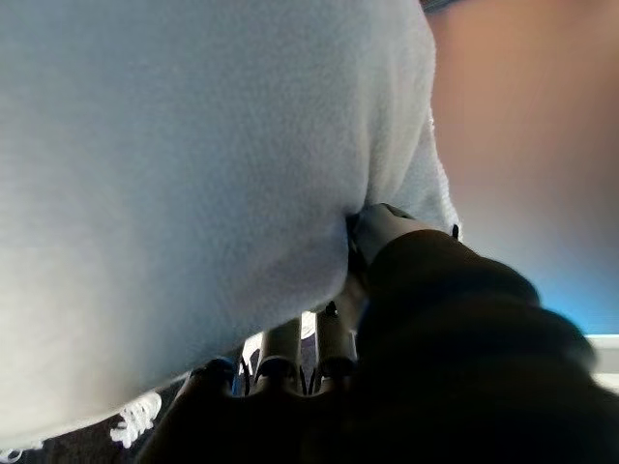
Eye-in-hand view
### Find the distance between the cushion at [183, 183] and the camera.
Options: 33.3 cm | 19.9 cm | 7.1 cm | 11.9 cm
7.1 cm

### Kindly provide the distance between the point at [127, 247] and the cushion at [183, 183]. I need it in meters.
0.020 m

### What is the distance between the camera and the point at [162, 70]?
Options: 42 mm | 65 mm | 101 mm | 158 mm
65 mm

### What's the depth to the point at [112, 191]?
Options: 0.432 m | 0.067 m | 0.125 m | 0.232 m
0.067 m

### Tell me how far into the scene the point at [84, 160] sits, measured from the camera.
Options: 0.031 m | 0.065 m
0.065 m

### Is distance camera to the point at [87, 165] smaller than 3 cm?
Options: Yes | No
No

